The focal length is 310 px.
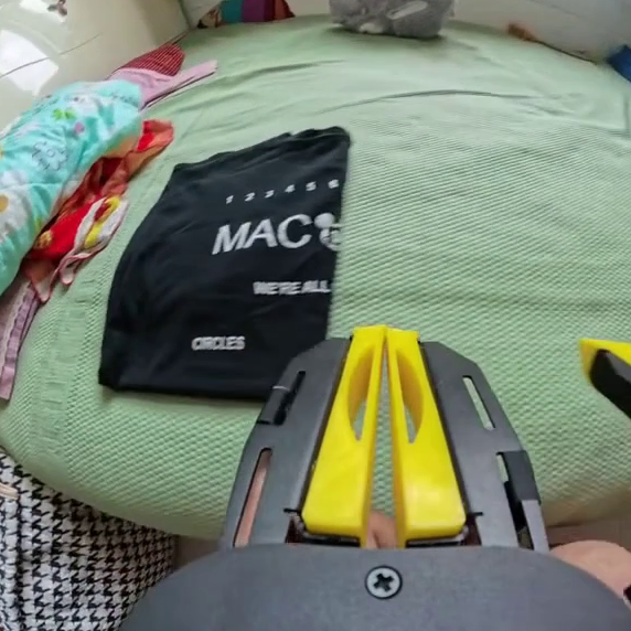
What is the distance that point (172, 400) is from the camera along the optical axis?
34.3 centimetres

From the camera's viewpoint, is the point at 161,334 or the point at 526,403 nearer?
the point at 526,403

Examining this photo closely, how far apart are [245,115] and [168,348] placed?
0.526m

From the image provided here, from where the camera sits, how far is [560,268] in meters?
0.312

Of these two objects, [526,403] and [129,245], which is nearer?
[526,403]

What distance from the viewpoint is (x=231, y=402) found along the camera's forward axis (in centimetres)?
33.0

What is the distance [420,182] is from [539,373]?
30.5 cm

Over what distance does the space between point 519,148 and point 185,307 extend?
57.1 cm

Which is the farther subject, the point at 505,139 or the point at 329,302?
the point at 505,139

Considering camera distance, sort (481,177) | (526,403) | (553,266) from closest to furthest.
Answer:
(526,403), (553,266), (481,177)

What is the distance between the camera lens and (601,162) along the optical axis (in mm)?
389

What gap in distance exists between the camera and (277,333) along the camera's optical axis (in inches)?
13.29

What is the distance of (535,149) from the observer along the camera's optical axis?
418mm

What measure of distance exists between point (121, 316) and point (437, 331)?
39.0 cm

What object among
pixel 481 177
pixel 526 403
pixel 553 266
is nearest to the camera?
pixel 526 403

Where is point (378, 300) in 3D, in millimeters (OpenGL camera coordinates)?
(69, 17, -341)

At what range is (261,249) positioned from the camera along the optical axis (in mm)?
370

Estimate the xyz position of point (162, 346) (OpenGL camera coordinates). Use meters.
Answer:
(-0.185, -0.033, -0.360)

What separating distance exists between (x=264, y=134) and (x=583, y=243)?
1.860 ft

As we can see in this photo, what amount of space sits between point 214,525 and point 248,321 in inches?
9.08

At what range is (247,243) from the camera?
37.8cm

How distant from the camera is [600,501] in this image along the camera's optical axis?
19.8 centimetres

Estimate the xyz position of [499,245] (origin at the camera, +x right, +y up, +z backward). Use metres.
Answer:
(0.225, 0.094, -0.342)
